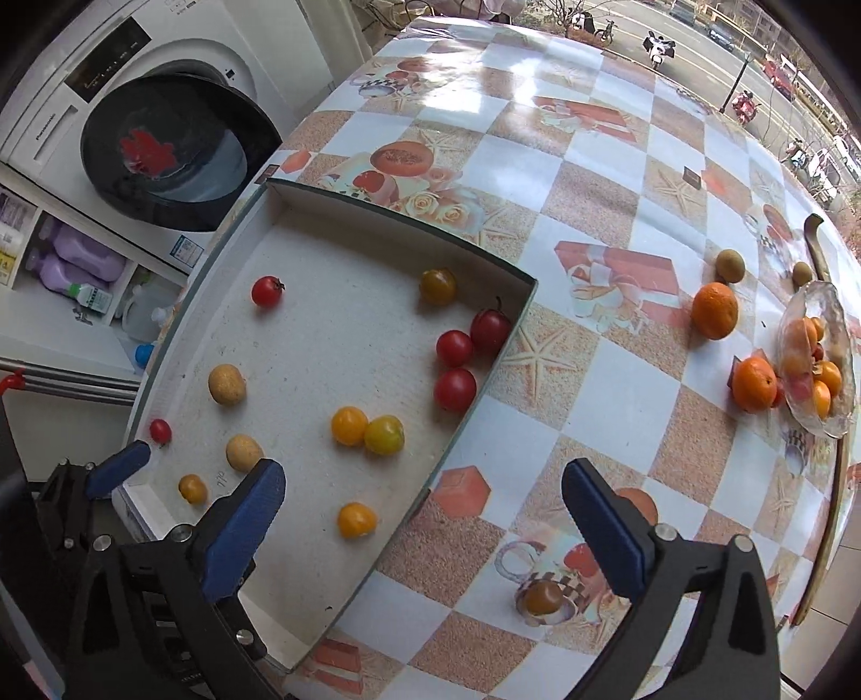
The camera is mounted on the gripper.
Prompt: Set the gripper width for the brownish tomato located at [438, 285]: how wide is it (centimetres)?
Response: 2.1 centimetres

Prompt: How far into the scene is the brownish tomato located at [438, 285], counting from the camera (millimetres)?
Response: 181 millimetres

